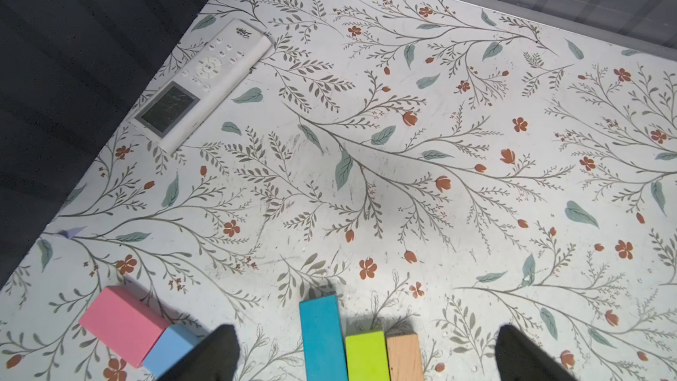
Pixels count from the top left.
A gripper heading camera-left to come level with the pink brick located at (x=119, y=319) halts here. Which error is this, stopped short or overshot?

stopped short

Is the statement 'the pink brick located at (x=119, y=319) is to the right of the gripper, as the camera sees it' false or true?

false

